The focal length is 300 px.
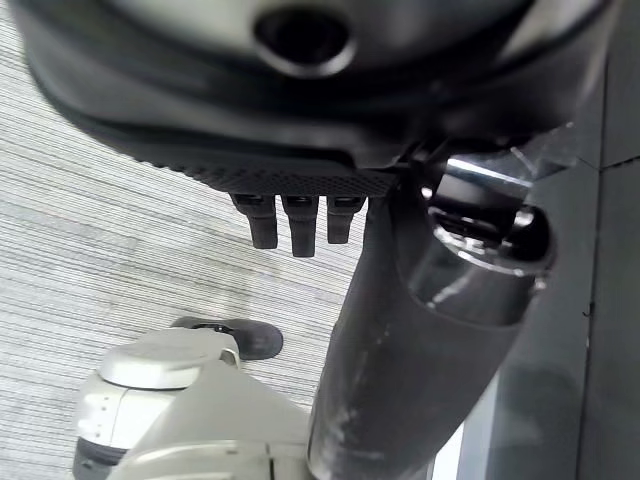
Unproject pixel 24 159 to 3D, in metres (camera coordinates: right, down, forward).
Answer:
(-0.519, -0.153, 0.499)

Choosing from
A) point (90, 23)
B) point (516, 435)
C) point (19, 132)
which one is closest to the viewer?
point (90, 23)

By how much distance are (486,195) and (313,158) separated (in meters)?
0.040

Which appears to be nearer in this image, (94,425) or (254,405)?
(254,405)

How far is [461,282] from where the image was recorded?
0.067 meters

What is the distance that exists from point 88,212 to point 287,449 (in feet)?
1.887

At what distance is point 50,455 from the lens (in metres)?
0.487

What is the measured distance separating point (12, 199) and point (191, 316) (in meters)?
0.341

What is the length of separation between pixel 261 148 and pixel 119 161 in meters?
0.625

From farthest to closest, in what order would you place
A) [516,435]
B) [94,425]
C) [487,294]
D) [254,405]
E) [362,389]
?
[516,435] → [94,425] → [254,405] → [362,389] → [487,294]

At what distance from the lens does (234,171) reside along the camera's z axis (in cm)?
7.4

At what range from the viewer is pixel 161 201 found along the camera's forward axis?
0.566 meters

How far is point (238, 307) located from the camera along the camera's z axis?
60.3 centimetres

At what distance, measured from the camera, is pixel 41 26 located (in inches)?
1.66

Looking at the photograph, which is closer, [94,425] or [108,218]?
[94,425]

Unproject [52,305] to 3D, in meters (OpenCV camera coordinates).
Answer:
(-0.469, 0.089, 0.500)

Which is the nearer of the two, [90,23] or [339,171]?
[90,23]

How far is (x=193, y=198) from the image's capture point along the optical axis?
585 mm

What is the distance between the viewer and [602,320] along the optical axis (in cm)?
64.1

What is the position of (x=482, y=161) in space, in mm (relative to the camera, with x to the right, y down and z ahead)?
(31, -19, 64)

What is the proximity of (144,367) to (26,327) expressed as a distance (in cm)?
42.2

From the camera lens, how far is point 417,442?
95mm

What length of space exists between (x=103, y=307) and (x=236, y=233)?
256 mm
